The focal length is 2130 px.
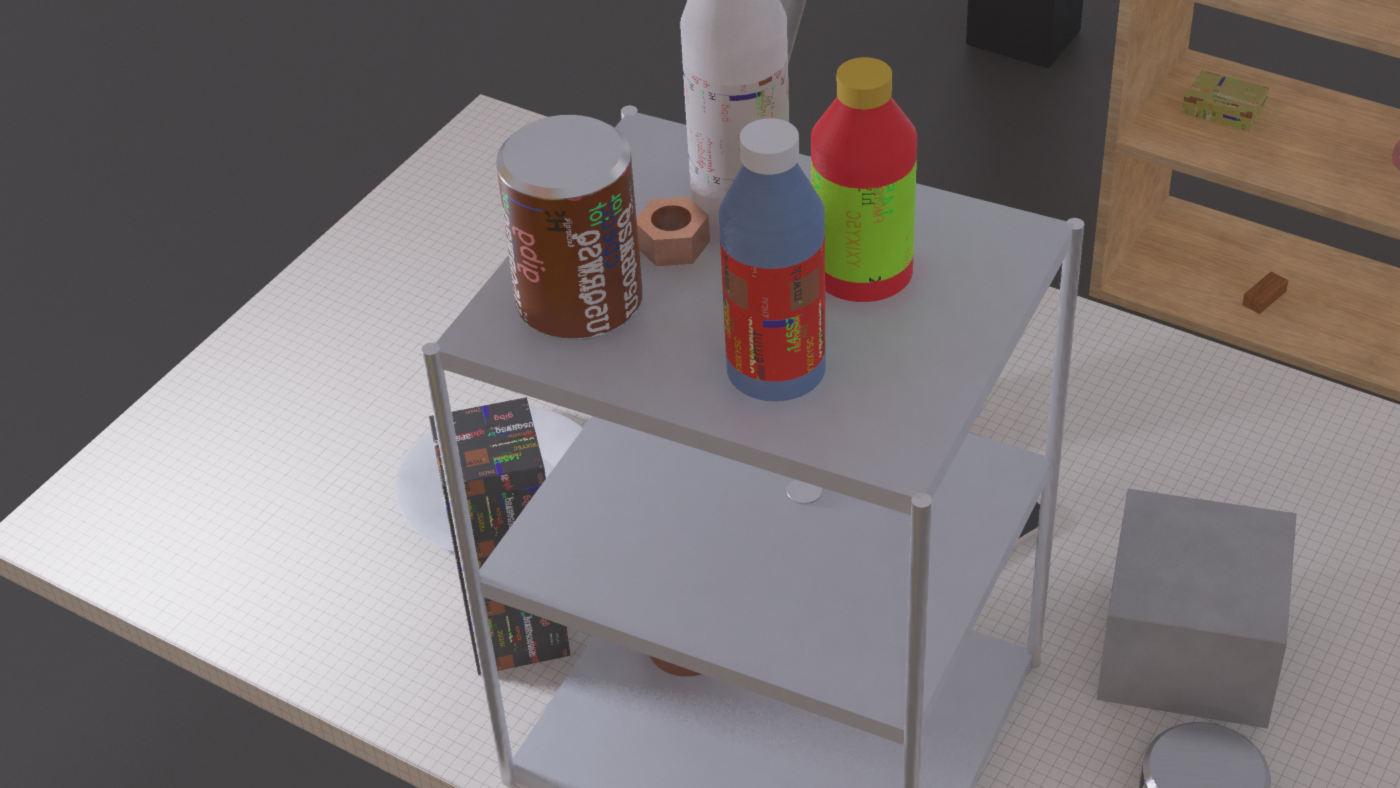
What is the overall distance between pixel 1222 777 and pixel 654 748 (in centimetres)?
38.9

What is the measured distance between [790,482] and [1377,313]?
1807 mm

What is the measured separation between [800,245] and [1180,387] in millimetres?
744

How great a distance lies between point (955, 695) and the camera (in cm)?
151.8

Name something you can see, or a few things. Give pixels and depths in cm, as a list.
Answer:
- can (571,226): 115.3 cm
- bottle (866,185): 116.9 cm

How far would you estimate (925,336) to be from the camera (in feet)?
3.951

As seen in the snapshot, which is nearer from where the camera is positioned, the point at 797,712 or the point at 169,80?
the point at 797,712

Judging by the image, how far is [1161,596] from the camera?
1.471 m

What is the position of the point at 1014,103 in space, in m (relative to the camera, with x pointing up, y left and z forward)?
(0.463, -0.501, 3.387)

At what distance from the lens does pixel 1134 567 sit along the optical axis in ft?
4.893

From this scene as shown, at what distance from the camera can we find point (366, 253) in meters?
1.932

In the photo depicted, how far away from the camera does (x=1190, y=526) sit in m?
1.517

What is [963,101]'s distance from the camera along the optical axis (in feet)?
11.146

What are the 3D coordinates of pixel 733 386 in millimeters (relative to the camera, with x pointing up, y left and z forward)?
(4, -19, 1182)

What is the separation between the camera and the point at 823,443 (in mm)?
1146

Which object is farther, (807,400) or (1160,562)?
(1160,562)

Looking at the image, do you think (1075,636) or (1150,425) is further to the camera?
(1150,425)

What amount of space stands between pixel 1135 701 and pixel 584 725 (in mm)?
393
